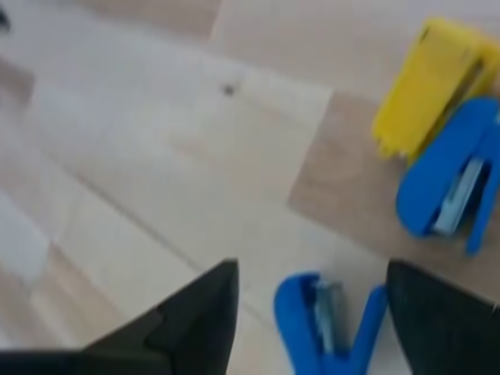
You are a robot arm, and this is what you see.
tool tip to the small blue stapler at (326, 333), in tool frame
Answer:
0.2 inches to the right, 0.9 inches down, 0.1 inches forward
